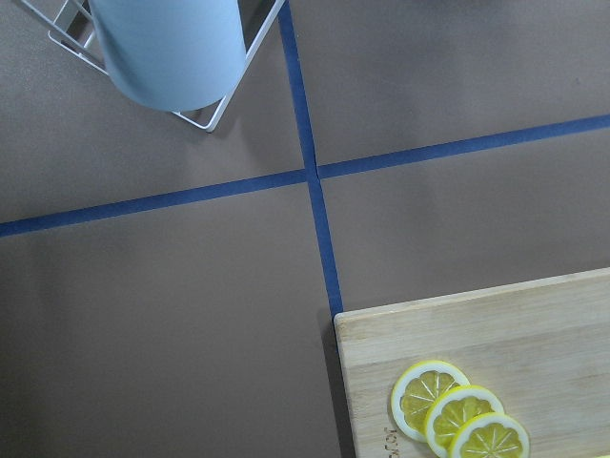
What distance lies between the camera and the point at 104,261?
329 mm

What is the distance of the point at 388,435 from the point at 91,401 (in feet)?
0.726

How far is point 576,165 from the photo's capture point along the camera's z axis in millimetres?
330

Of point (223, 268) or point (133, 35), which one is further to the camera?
point (223, 268)

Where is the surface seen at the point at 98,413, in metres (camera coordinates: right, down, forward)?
(-0.155, 0.136, 0.331)

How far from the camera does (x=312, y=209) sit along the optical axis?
329 mm

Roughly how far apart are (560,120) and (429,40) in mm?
115

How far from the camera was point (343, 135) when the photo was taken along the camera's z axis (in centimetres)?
32.8

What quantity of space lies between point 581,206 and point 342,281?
188mm

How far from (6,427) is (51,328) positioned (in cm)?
8.3

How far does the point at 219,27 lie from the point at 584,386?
0.338 metres

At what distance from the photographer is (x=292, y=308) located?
33.1cm

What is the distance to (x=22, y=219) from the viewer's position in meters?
0.328

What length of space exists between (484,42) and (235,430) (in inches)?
13.51

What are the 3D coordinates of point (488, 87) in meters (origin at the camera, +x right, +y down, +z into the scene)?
(0.136, -0.107, 0.328)

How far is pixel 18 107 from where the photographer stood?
0.326m

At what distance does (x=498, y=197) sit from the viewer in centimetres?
33.0

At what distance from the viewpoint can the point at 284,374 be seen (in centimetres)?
33.2

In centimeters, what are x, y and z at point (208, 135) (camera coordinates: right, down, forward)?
(-7.2, -7.1, 32.8)

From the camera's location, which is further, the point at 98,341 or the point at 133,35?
the point at 98,341
